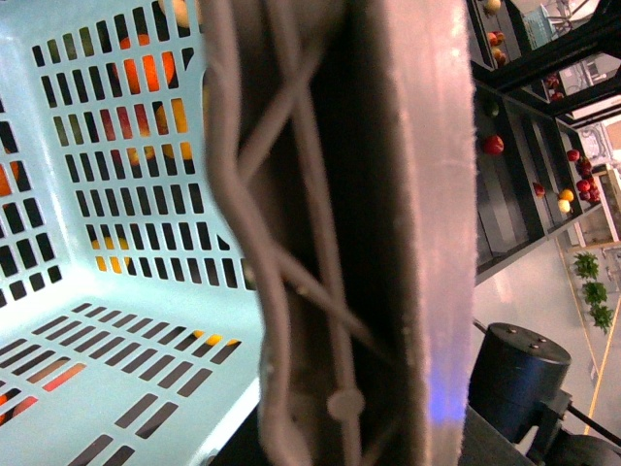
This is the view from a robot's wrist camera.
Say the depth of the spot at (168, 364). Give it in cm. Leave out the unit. 23.4
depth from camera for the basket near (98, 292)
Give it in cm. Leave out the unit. 30.7
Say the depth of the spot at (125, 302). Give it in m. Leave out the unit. 0.297
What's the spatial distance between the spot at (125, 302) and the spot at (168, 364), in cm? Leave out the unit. 8.9
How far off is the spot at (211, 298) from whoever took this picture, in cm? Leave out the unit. 28.6
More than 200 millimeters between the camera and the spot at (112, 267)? Yes
